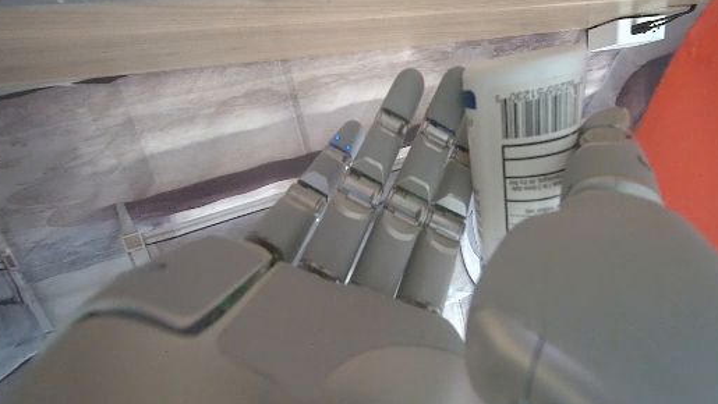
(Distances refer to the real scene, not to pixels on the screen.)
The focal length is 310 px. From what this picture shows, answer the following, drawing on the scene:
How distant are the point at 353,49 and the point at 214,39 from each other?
8.85 inches

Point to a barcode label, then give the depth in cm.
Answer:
(533,146), 9.3 cm

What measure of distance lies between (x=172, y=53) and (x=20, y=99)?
244 millimetres

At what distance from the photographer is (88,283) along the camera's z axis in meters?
0.54

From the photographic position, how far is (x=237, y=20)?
0.34 meters

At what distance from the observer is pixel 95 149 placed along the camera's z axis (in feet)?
1.66

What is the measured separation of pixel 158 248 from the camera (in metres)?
0.54

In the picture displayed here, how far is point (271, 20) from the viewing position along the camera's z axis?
1.164ft

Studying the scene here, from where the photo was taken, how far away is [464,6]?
0.40m

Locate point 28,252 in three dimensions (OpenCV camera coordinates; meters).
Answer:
(-0.505, 0.074, 0.525)

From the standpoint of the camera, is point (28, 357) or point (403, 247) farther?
point (28, 357)

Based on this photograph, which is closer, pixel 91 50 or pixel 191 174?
pixel 91 50

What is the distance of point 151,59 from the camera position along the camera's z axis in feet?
1.43

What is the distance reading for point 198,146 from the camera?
1.729 feet

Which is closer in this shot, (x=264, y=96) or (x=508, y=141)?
(x=508, y=141)

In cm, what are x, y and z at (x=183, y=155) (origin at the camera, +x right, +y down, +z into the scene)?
(-27.7, -6.8, 52.4)

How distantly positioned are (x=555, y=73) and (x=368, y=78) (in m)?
0.51

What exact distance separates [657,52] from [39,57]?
1161 mm
